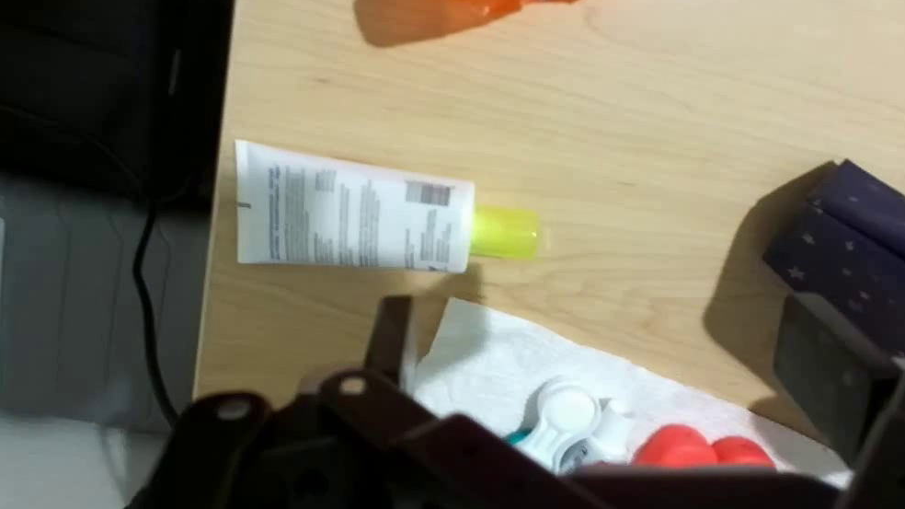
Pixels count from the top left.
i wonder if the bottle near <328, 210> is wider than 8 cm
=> No
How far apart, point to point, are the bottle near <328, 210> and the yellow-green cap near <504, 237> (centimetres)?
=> 7.3 cm
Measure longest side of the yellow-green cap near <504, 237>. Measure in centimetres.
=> 2.8 cm
